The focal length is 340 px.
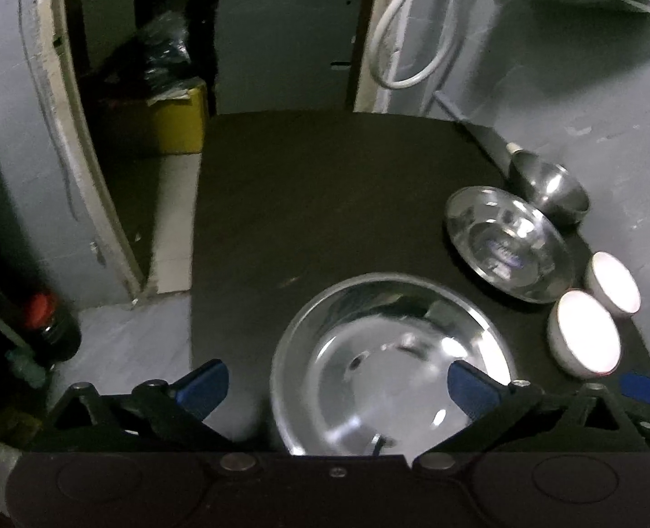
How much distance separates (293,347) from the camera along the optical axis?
0.681 ft

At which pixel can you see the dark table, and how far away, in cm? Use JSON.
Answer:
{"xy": [316, 205], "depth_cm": 33.7}

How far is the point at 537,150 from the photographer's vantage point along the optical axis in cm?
43.7

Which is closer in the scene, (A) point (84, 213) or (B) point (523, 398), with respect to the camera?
(B) point (523, 398)

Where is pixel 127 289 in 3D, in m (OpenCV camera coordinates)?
(-0.672, 0.078, 1.015)

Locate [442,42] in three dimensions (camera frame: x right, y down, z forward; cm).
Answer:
(24.5, -48.0, 58.3)

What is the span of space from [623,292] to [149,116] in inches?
68.48

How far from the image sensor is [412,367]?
22.8 cm

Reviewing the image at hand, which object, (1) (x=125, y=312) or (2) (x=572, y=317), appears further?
(1) (x=125, y=312)

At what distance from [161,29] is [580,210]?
172.5 centimetres

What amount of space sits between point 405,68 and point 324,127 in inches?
15.13

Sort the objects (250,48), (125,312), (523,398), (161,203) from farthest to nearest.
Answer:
(161,203), (125,312), (250,48), (523,398)

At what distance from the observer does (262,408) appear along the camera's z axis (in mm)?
206

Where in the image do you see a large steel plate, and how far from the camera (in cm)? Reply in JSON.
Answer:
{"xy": [393, 364], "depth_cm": 22.8}

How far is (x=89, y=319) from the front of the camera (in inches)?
38.79

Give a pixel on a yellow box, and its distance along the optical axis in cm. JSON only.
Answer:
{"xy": [180, 119], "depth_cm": 139.6}

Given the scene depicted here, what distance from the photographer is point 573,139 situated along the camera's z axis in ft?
1.192

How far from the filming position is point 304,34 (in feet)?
2.883

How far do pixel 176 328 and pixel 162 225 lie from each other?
491mm

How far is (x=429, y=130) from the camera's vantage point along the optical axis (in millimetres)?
484
